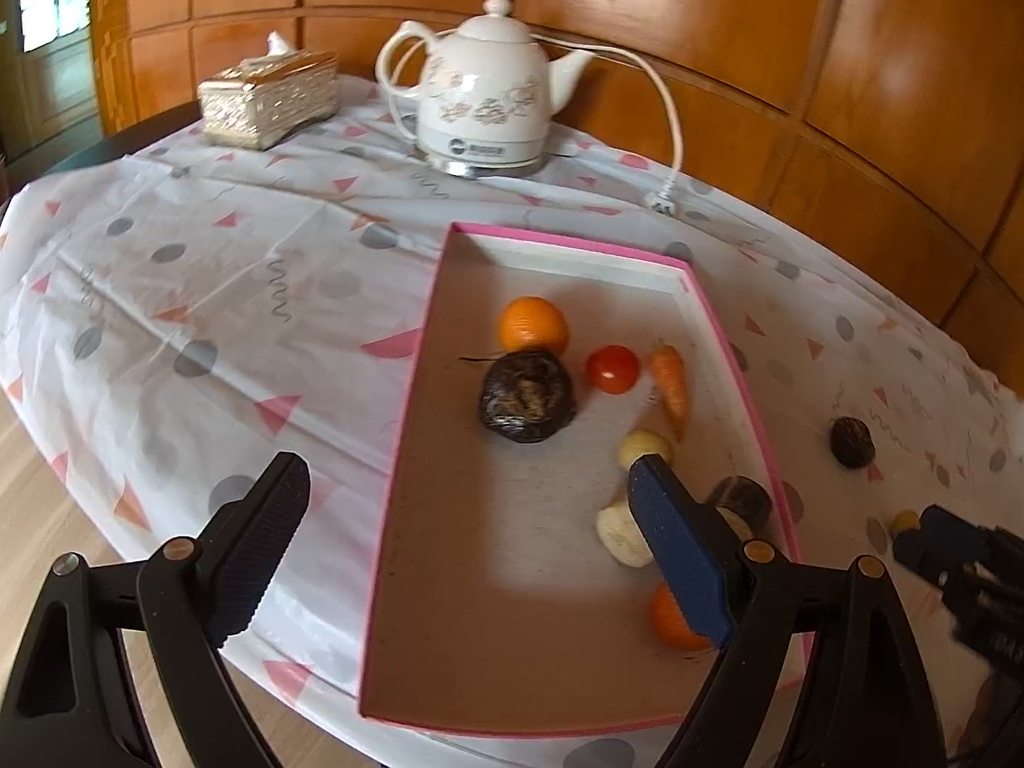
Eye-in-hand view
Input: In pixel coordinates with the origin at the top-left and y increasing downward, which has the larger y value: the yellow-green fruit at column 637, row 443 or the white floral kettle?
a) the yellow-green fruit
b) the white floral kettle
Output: a
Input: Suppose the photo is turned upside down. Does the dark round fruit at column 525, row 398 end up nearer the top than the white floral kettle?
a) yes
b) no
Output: a
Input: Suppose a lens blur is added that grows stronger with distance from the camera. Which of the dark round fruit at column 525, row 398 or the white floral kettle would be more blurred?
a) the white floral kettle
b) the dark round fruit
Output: a
